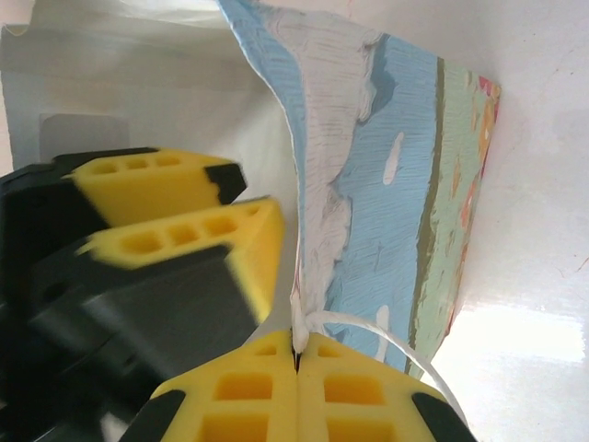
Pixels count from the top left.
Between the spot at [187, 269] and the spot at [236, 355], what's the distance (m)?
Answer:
0.029 m.
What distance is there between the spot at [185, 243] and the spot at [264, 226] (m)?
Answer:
0.025 m.
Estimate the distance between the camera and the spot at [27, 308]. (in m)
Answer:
0.089 m.
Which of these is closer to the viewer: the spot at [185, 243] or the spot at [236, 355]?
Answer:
The spot at [236, 355].
